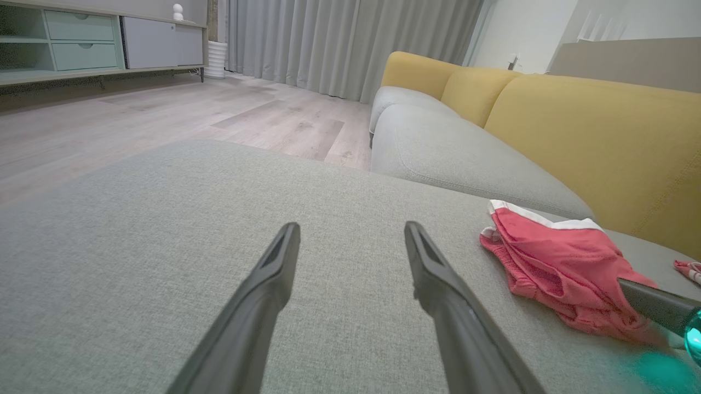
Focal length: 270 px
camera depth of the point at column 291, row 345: 0.18m
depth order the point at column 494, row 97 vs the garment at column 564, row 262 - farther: The point at column 494, row 97
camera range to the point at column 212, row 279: 0.21m
